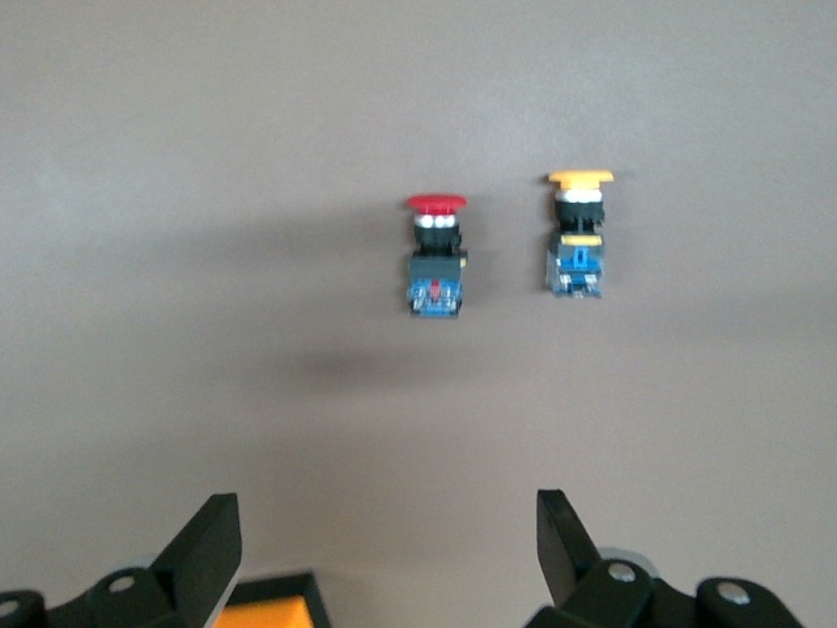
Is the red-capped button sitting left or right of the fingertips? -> right
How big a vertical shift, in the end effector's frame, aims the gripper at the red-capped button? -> up 11.2 cm
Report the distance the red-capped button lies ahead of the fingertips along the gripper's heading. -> 17.0 cm
